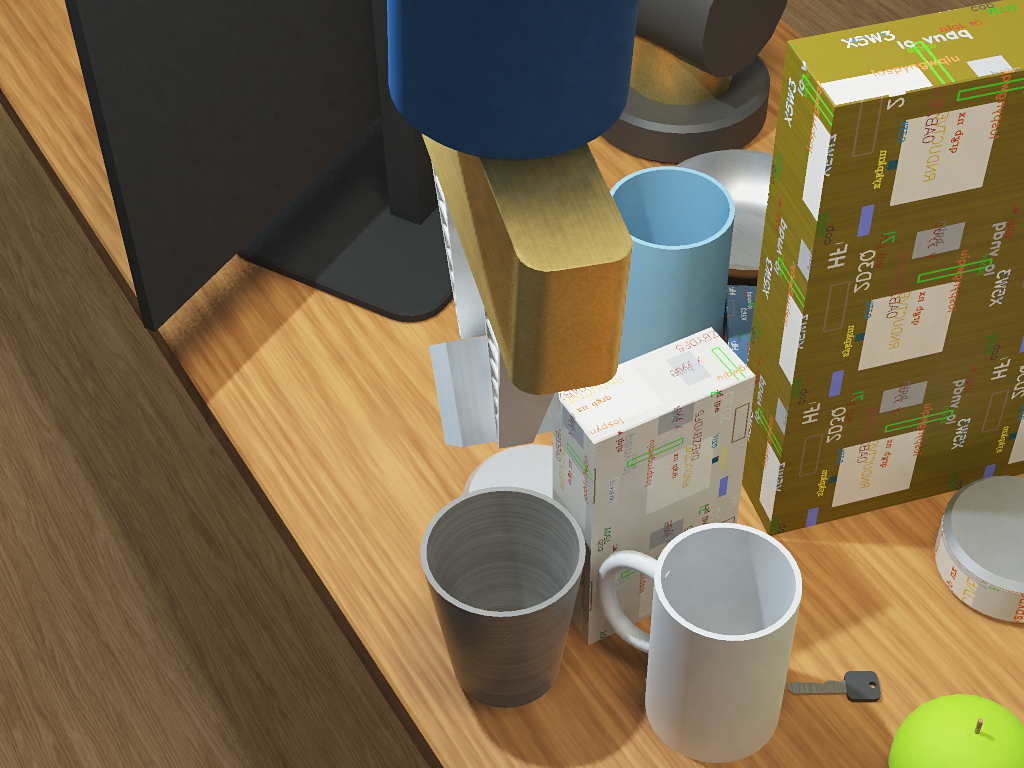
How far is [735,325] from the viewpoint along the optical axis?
1052mm

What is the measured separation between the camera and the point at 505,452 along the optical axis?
0.972 meters

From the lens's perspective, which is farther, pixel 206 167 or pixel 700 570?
pixel 206 167

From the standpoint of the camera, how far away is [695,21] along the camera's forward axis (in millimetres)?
1120

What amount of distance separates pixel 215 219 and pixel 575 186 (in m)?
0.589

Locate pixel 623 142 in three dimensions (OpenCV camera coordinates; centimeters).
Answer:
(8.2, -17.7, 121.3)

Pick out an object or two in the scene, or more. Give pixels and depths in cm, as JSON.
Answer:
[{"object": "monitor", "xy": [252, 140], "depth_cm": 98.0}, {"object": "mug", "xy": [674, 275], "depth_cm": 99.2}]

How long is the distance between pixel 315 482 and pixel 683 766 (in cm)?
28.8

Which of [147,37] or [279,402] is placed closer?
[147,37]

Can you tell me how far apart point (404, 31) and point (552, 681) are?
0.547 meters

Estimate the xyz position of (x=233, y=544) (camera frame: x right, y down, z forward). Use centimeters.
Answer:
(-36.5, 21.0, 216.6)

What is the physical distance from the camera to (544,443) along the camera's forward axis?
3.359ft

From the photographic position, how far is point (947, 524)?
932mm

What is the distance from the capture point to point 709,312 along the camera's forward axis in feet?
3.369

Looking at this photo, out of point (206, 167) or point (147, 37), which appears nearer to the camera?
point (147, 37)

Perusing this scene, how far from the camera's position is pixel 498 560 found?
89.8 cm

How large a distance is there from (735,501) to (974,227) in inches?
7.56

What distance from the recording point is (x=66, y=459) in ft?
7.462
